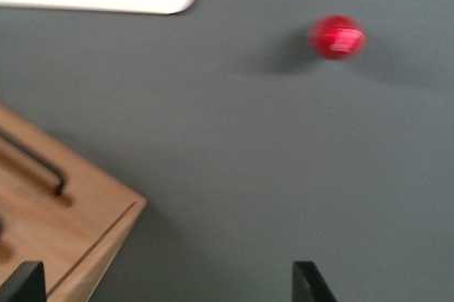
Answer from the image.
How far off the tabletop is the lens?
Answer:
The camera is at 24.7 inches.
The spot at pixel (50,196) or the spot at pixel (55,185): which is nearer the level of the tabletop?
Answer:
It's the spot at pixel (55,185).
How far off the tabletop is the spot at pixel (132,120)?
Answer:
Its height is 0.0 inches.
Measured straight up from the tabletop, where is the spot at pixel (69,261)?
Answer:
It's 8.9 inches up.
